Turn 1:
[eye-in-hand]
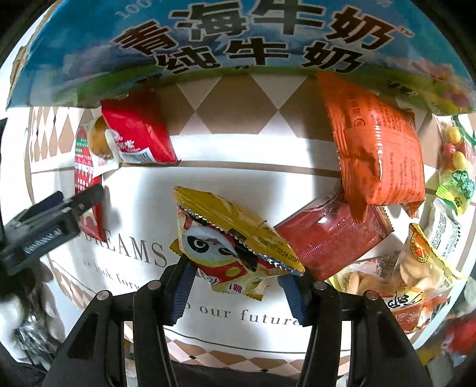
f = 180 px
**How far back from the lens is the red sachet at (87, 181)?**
0.149 metres

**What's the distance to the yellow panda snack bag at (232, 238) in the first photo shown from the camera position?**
0.080 metres

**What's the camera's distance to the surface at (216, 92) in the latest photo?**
0.112 metres

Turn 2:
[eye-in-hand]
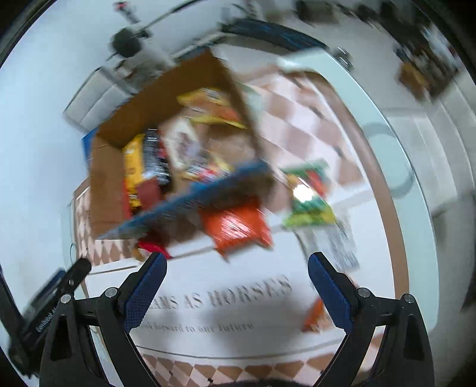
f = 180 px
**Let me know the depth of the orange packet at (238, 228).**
0.271 metres

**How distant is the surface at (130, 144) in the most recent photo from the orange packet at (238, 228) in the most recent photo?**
0.306 metres

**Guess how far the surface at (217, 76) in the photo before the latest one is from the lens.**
0.107 metres

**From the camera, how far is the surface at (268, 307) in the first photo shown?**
0.157 metres

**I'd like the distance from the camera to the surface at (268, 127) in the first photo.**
0.114 metres

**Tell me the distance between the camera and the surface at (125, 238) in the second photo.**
0.354 metres

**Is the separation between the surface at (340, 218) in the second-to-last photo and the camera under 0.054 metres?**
nope

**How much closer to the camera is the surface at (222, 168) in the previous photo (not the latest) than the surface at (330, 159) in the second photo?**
0.137 metres

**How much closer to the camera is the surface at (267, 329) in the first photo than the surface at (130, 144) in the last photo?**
0.185 metres

